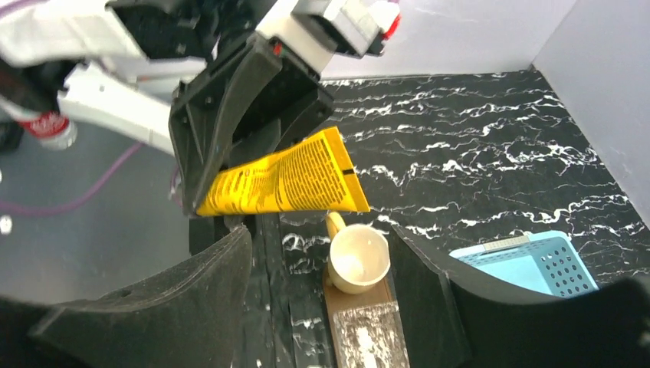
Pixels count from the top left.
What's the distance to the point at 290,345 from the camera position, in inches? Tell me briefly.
Roughly 19.4 inches from the viewpoint.

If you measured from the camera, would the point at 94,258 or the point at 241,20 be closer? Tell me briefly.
The point at 241,20 sits closer.

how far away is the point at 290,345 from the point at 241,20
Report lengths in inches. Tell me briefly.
Roughly 17.1 inches.

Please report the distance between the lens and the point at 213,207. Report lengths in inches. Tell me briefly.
Close to 8.9 inches.

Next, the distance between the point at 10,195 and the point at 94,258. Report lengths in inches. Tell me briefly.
That's roughly 8.2 inches.

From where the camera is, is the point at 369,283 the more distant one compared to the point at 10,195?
No.

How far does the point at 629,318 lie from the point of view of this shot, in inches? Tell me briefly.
Close to 1.4 inches.

